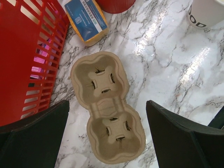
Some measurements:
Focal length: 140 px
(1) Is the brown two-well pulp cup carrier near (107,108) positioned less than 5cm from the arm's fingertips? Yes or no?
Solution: no
